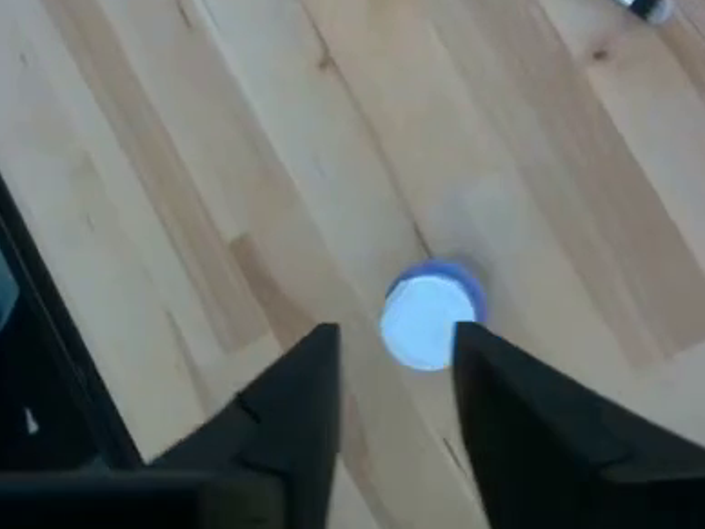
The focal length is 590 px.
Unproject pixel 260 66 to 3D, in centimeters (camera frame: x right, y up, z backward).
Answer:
(-4.2, 9.1, -26.7)

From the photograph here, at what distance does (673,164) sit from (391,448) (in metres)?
0.163

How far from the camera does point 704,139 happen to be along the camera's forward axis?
22.2 cm

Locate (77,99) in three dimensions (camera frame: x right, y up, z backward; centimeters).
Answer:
(-14.0, 8.4, -29.6)

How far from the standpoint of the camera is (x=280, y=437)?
0.210ft

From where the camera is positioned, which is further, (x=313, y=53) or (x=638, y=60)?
(x=313, y=53)

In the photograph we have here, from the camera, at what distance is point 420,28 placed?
0.811 ft

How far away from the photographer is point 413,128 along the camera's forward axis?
249 mm

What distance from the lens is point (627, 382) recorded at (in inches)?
9.18

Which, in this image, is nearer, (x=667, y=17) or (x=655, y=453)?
(x=655, y=453)

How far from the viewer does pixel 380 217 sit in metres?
0.255

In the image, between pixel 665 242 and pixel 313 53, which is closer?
pixel 665 242

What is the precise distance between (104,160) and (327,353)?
243 millimetres

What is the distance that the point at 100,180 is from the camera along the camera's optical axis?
0.292m

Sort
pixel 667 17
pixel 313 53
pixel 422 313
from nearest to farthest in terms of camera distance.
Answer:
1. pixel 422 313
2. pixel 667 17
3. pixel 313 53

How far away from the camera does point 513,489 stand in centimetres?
7.9

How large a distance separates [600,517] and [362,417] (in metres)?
0.207

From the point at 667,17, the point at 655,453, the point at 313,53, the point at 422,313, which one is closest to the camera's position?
the point at 655,453

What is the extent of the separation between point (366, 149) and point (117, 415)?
0.586 ft

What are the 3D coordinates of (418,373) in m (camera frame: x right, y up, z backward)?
(0.028, -0.047, -0.253)

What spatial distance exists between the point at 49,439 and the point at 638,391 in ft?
1.749

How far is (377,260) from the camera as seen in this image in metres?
0.256
